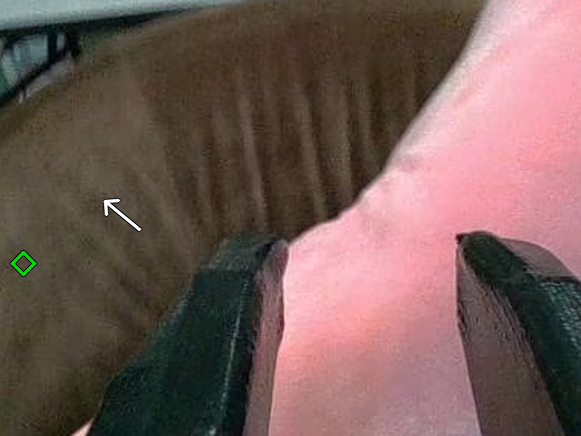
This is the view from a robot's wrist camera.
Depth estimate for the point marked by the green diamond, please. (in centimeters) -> 58.7
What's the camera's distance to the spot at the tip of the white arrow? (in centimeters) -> 63.3
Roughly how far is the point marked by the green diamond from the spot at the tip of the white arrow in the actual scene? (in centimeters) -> 9.5
